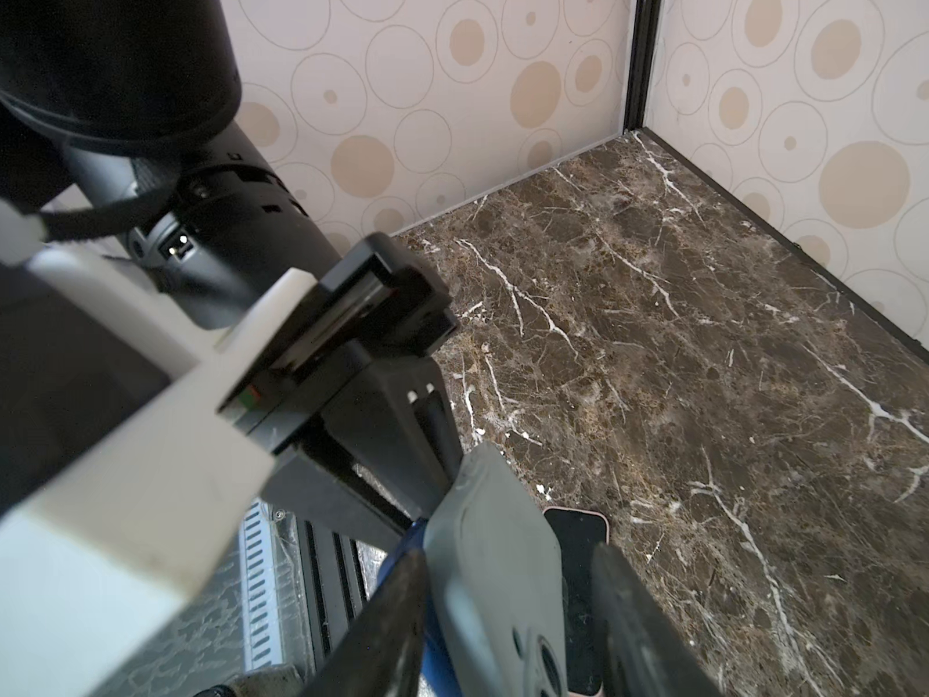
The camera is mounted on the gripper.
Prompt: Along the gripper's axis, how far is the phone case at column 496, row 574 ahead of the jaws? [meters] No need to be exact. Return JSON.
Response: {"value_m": 0.01}

